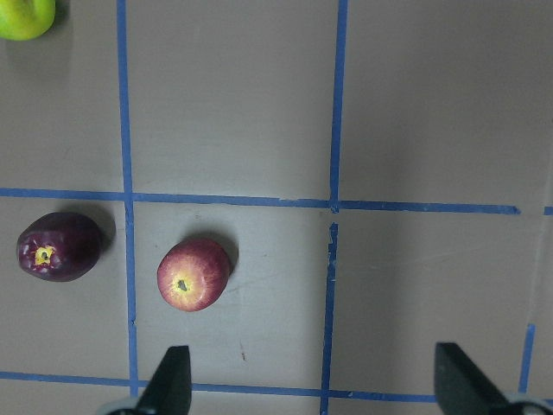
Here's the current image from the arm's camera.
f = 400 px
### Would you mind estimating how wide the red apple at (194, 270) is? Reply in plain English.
In reality, the red apple at (194, 270) is 7.0 centimetres wide.

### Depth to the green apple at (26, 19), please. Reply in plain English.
In this image, the depth of the green apple at (26, 19) is roughly 39.6 centimetres.

